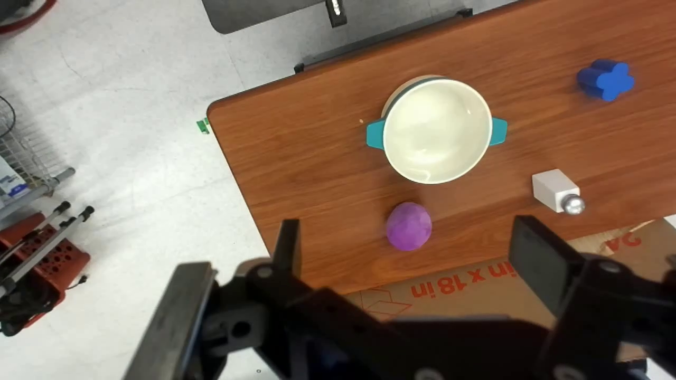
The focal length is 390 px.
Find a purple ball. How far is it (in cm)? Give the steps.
Pixel: (410, 226)
Edges: (408, 202), (408, 250)
Size in pixels = 250 − 202 = 48 px
Real size ≈ 6.8 cm
Depth = focal length × real size / size in pixels = 390 × 6.8 / 48 = 55.2 cm
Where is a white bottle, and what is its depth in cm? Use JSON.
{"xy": [555, 191], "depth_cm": 47.1}
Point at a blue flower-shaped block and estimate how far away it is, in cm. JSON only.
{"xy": [607, 80], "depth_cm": 44.2}
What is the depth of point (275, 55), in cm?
114.0
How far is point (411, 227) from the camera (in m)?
0.532
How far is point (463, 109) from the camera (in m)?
0.480
